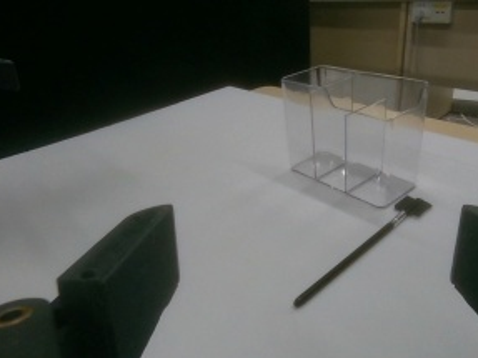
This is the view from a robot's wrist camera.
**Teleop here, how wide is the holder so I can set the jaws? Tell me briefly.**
Around 0.13 m across.

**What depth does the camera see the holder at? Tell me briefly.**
0.32 m or so.

